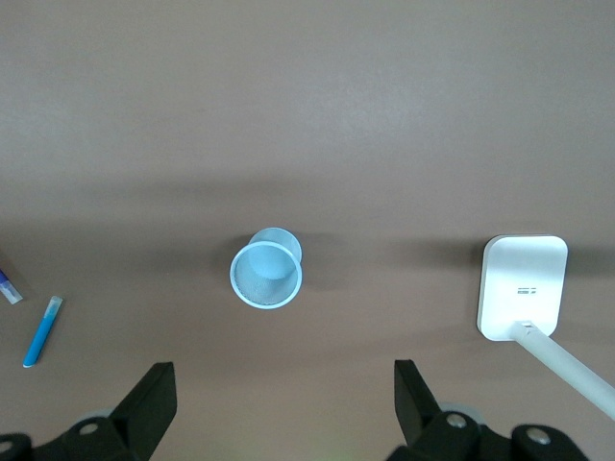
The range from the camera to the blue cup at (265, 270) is 55 cm.
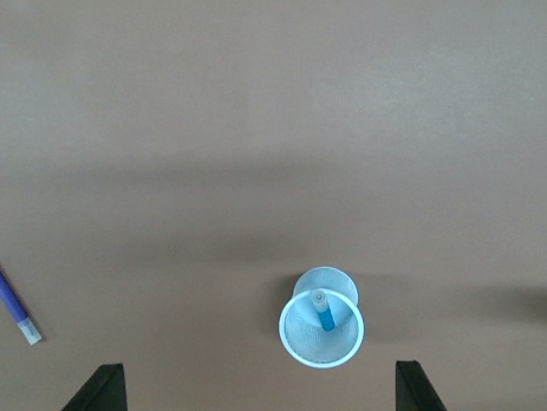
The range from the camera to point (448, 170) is 53 cm.
